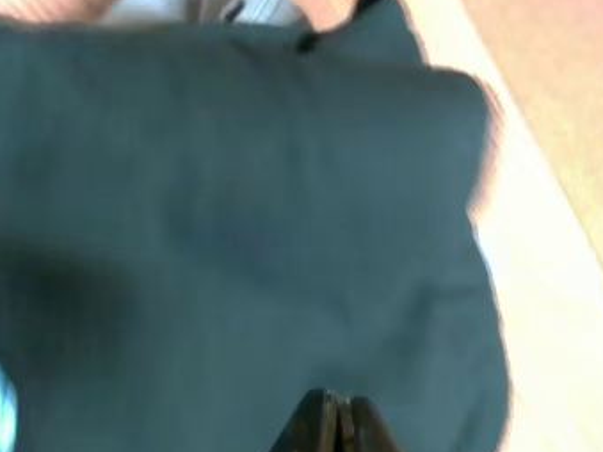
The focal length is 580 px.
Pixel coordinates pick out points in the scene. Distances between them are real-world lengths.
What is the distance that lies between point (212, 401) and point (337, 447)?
0.100m

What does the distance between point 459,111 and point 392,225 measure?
0.047 metres

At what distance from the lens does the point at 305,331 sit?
7.76 inches

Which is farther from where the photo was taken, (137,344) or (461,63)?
(461,63)

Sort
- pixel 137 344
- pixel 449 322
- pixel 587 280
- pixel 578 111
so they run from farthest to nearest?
pixel 587 280 → pixel 578 111 → pixel 449 322 → pixel 137 344

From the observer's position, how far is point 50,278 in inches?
6.16

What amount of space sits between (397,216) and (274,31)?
0.393ft

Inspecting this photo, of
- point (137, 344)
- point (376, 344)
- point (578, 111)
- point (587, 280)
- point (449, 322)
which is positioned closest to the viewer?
point (137, 344)

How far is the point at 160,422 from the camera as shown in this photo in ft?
0.541

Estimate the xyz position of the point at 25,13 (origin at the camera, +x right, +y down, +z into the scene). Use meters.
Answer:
(-0.135, -0.105, 0.290)

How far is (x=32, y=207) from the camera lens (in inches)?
6.15

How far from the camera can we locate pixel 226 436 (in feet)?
0.582

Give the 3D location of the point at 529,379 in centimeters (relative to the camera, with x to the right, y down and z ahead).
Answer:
(19.0, 12.8, 47.0)

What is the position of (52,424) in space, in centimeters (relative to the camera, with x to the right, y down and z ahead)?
(-6.3, 5.1, 15.3)

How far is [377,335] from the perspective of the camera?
0.215 m

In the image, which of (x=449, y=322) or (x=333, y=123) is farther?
(x=449, y=322)

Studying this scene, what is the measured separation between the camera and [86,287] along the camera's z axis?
0.521 feet

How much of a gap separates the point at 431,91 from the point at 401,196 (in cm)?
3.9

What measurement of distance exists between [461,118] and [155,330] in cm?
12.4

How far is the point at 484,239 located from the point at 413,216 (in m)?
0.272

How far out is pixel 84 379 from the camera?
0.156 meters

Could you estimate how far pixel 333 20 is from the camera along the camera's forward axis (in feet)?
1.273

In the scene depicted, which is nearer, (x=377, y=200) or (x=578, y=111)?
(x=377, y=200)
